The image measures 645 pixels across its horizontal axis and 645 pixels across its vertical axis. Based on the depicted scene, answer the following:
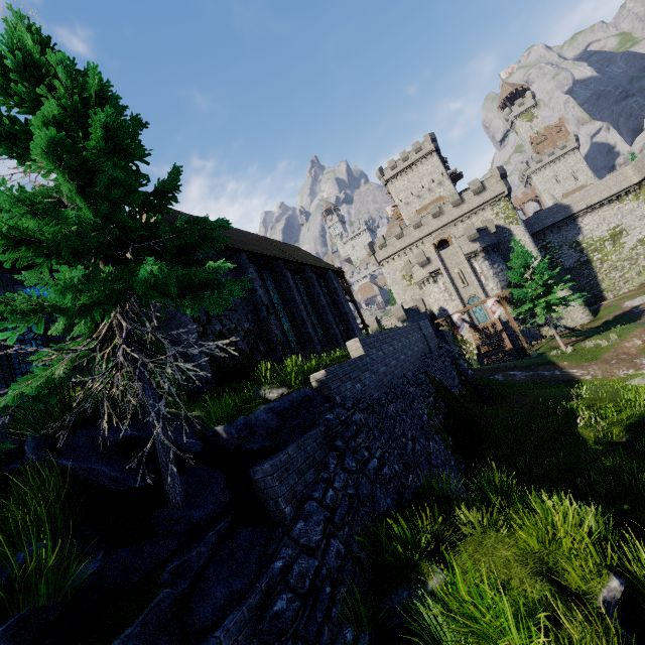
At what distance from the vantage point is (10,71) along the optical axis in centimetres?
526

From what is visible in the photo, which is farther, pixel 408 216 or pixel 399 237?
pixel 408 216

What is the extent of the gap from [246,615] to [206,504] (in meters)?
1.53

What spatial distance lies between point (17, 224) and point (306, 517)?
6.00 m

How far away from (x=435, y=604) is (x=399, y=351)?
34.8ft

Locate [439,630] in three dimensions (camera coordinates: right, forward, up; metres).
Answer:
(1.56, 4.28, -4.08)

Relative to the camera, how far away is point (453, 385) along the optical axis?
59.8ft

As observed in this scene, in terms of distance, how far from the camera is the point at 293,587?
15.0 ft

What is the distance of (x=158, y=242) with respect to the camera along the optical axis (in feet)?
19.7

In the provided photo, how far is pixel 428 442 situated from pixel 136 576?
9.31m

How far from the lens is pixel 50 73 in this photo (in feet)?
18.4

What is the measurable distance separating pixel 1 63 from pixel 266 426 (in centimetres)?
755

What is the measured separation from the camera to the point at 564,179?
75.2 metres

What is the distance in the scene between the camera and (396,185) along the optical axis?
61.2m

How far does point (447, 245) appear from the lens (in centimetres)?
6425

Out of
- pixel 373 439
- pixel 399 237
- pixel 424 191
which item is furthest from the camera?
pixel 424 191

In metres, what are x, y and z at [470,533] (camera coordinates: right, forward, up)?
(2.55, 5.57, -3.64)

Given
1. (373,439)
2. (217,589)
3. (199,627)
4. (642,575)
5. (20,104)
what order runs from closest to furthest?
(199,627) < (217,589) < (642,575) < (20,104) < (373,439)

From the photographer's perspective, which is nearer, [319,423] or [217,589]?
[217,589]

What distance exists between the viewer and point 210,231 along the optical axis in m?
6.41

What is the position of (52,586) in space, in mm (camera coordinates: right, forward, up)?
(-2622, 3137, -2563)

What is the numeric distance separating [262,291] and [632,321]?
36.3 m

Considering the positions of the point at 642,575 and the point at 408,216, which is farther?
the point at 408,216
